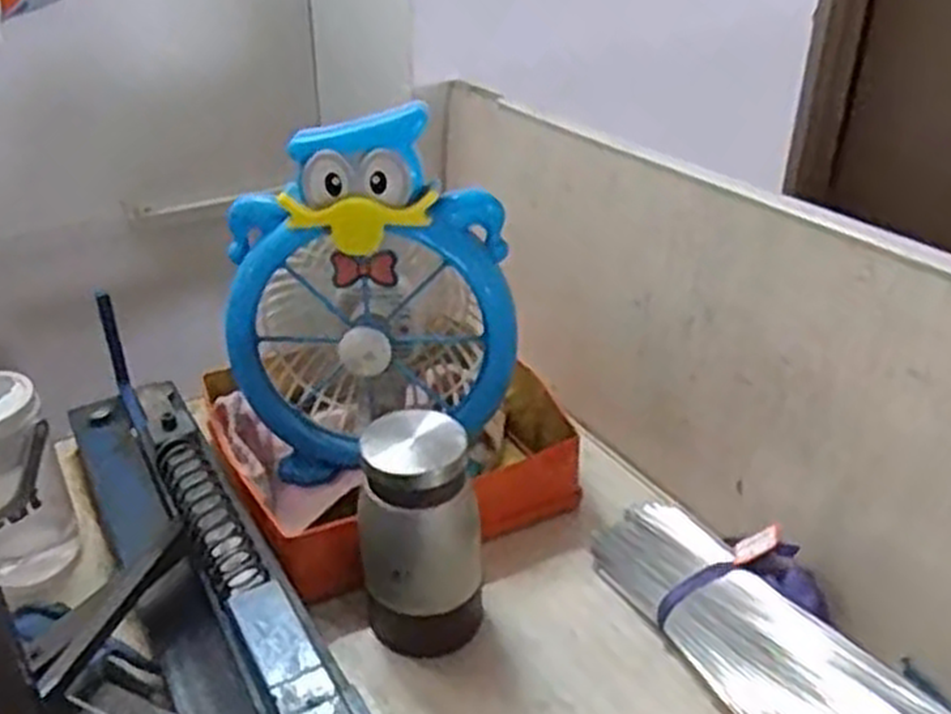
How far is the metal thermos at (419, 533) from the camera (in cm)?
59.5
